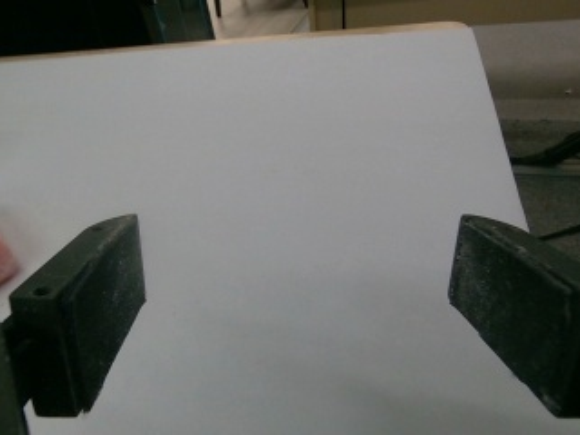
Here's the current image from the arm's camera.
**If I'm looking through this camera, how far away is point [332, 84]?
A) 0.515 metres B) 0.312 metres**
B)

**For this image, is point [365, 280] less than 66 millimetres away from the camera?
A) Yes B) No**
B)

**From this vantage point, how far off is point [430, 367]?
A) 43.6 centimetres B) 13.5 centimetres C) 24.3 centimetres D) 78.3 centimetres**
B)

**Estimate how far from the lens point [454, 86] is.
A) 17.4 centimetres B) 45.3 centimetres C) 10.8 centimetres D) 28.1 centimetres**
D)

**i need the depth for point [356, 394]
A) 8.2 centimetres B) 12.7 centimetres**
B)

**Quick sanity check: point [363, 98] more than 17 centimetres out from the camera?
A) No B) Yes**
B)

